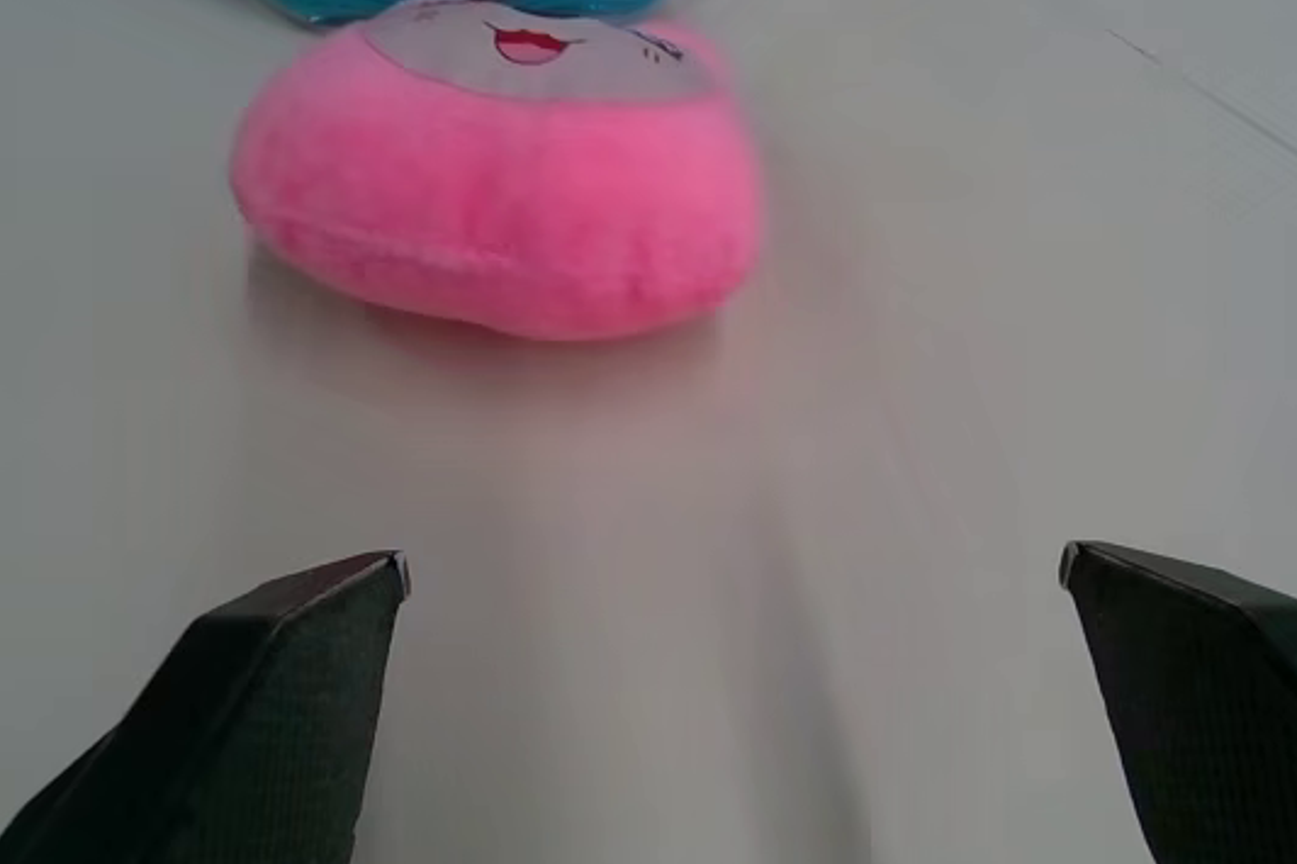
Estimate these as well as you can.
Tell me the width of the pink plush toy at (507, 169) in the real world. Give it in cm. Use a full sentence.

The pink plush toy at (507, 169) is roughly 5.7 centimetres across.

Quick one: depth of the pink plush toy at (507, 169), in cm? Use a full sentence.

The pink plush toy at (507, 169) appears at a camera distance of 16.1 centimetres.

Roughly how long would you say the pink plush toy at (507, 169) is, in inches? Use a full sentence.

Physically, the pink plush toy at (507, 169) is about 3.7 inches in length.

